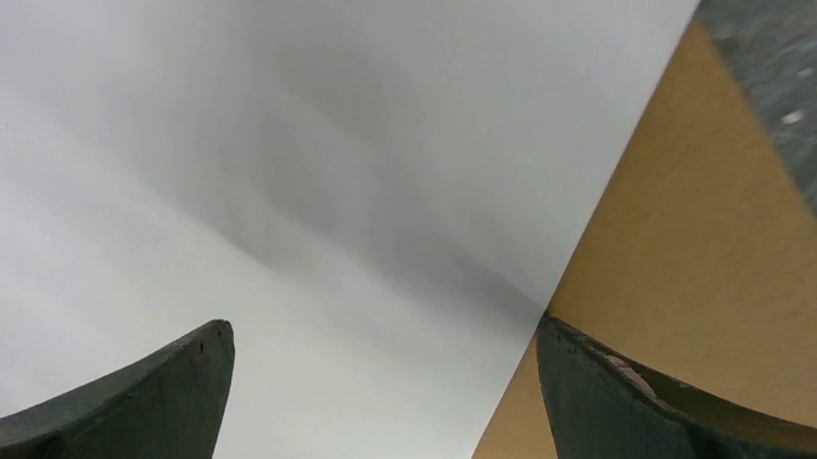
the cardboard at (709, 286) separation from fingertips ... 0.08 m
lateral correction for the white paper at (296, 152) ... Left
lens-to-white paper at (296, 152) distance ... 0.15 m
